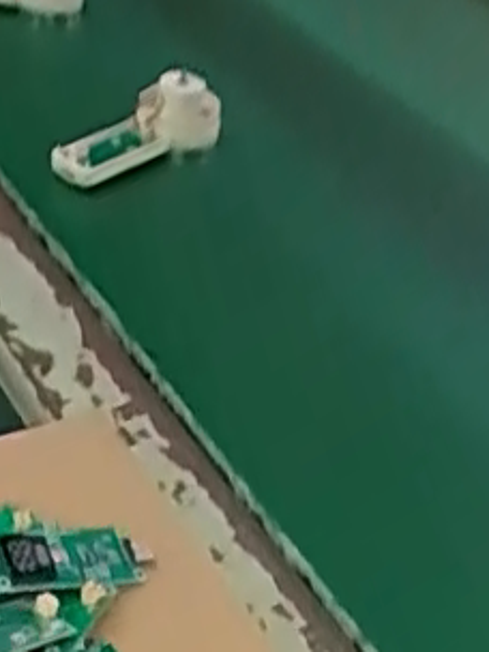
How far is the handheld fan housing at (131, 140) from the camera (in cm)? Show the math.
Edges: (66, 182), (208, 85)
True size ≈ 7.8 cm
Size in pixels = sqrt((208 - 66)^2 + (182 - 85)^2) = 172 px
Focal length ≈ 1190 px
Depth = focal length * true size / size in pixels = 1190 * 7.8 / 172 = 54.0 cm
